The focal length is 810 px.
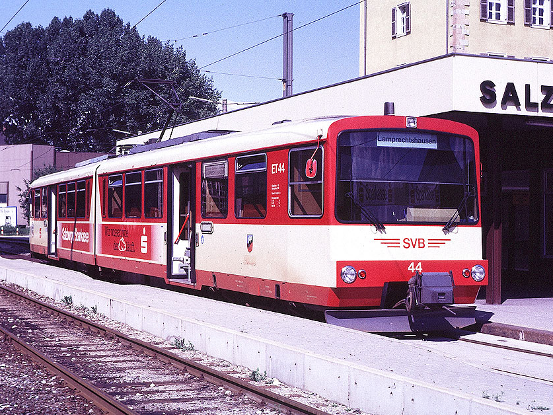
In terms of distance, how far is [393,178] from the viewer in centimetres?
1106

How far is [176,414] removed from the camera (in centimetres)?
738

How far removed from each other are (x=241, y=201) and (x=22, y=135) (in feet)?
206

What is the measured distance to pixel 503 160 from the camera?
68.3ft

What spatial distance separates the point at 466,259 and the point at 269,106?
405 inches

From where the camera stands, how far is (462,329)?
12.9m

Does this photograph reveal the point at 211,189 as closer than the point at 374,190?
No

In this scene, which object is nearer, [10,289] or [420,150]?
[420,150]

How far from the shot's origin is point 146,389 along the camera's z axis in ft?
27.8

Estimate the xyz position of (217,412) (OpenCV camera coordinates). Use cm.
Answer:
(-54, 187, 741)

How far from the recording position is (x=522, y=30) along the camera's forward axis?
3880cm

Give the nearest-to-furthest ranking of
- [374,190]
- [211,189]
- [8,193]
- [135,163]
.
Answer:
[374,190] → [211,189] → [135,163] → [8,193]

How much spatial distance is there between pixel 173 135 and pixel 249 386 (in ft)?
70.7

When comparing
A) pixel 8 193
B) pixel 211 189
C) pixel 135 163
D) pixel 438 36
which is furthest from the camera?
pixel 8 193

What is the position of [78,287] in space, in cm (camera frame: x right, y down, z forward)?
(-413, 166, 1694)

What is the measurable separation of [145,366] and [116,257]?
8.93 metres

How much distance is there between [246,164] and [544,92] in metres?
6.05

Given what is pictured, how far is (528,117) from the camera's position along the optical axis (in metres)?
15.5

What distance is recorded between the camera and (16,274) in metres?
22.2

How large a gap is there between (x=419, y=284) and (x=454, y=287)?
0.87 metres

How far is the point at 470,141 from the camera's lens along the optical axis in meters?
12.0

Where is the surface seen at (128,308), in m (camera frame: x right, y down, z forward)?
(-2.45, 1.67, 13.47)

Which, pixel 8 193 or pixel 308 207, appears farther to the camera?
pixel 8 193
